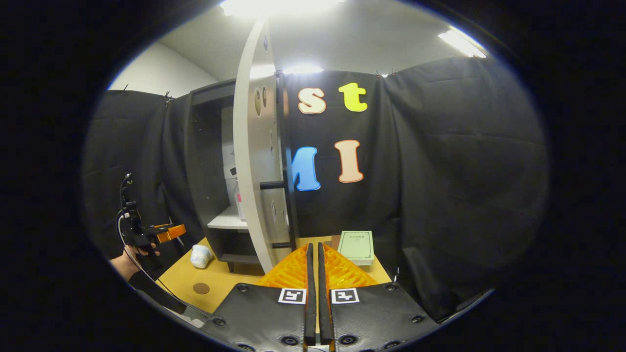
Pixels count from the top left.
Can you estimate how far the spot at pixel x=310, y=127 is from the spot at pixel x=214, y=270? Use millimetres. About 1084 millimetres
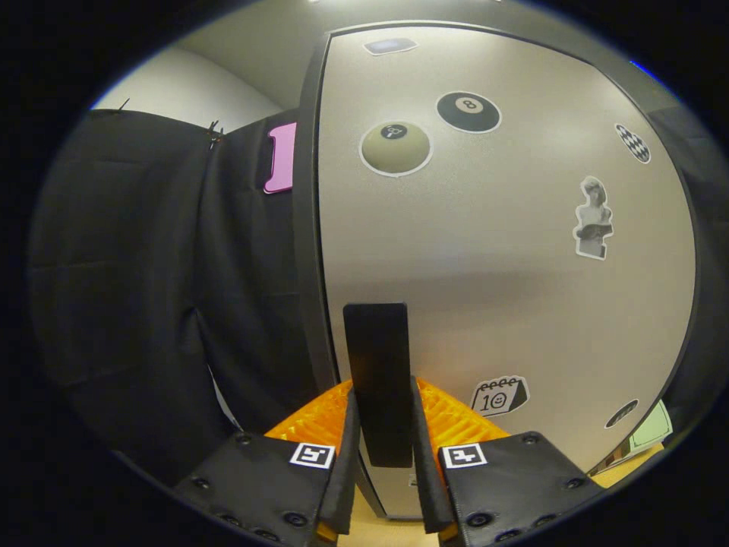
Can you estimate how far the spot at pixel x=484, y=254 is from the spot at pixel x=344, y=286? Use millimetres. About 87 millimetres
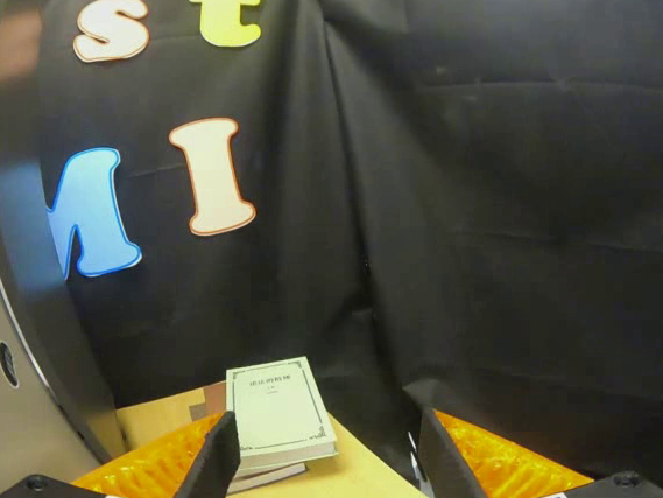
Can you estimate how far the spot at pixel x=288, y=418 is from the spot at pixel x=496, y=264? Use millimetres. About 560 millimetres
